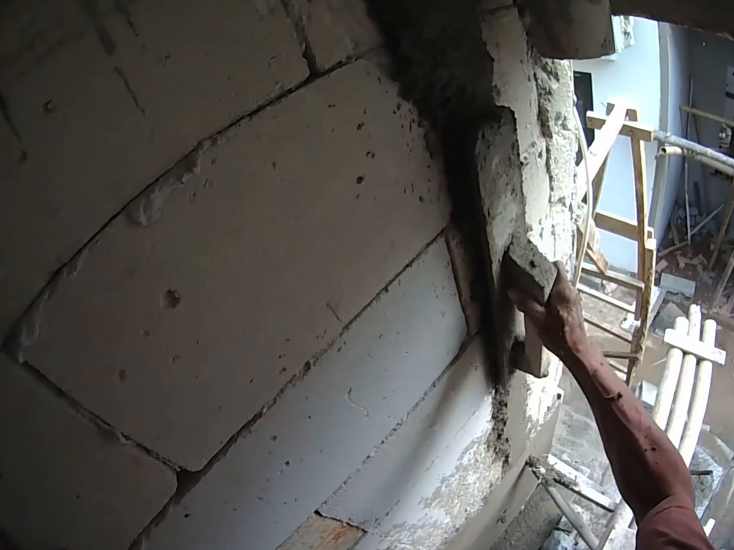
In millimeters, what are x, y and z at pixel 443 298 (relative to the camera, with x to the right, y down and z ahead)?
(91, 28, 433)

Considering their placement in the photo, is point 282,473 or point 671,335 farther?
point 671,335

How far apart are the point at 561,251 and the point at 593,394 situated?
14.89 inches

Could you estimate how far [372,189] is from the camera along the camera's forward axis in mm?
307

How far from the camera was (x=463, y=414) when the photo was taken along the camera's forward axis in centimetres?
61.4

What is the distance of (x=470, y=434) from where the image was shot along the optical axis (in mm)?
681

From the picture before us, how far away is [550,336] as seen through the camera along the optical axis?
1.351 ft

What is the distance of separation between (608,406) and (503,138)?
1.067 ft

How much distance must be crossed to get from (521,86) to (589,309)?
11.792 feet

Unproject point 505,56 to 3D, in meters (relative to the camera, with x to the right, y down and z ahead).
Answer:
(0.156, -0.263, 0.361)

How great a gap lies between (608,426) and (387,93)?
426 mm

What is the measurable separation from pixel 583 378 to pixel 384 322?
257 millimetres

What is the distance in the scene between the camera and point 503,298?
1.502 ft

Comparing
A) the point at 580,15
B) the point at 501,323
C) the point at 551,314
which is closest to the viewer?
the point at 580,15

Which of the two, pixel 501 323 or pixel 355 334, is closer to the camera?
pixel 355 334

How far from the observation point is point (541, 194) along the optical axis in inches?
20.45

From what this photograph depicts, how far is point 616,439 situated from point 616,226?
167.6 cm

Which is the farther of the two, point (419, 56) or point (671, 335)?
point (671, 335)

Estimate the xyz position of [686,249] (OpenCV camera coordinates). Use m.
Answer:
(4.255, -0.433, 3.597)

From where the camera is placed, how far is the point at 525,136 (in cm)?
44.7

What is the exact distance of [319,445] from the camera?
372 millimetres

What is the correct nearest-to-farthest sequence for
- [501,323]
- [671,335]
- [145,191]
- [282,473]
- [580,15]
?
[145,191] → [580,15] → [282,473] → [501,323] → [671,335]

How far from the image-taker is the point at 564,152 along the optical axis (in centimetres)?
52.6
